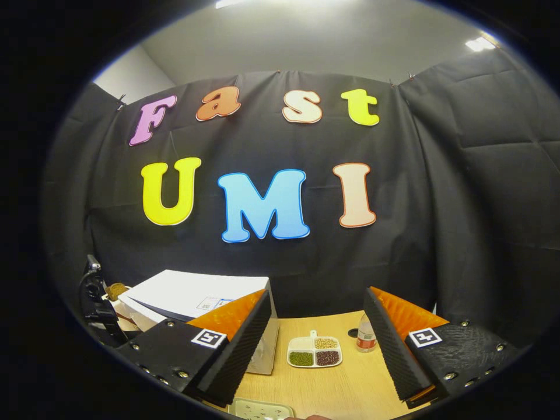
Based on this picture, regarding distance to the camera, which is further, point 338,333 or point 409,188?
point 409,188

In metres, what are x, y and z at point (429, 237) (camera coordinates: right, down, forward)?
(0.604, 0.127, 0.577)

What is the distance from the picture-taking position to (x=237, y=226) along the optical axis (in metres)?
0.681

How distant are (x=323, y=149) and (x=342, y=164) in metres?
0.106

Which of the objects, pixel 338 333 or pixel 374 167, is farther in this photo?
pixel 374 167

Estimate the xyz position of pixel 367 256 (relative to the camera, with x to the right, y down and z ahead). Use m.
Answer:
(0.339, 0.212, 0.651)

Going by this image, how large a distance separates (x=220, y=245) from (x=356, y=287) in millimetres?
568

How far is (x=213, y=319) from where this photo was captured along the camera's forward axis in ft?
0.311

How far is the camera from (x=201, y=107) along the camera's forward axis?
716 mm

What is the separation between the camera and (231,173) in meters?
0.693

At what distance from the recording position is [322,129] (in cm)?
70.0

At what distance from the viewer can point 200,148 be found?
0.701 m

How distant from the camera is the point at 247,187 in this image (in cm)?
68.8

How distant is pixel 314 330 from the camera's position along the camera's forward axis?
0.485 m

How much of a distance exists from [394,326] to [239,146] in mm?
763

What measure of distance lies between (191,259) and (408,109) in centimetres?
126.4

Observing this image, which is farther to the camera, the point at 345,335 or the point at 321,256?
the point at 321,256

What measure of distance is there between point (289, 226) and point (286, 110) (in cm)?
56.4

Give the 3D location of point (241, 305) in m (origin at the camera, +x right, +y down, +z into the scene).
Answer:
(-0.031, 0.077, 0.118)

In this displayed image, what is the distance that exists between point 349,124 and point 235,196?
59.1 cm

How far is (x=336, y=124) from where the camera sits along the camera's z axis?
700 mm
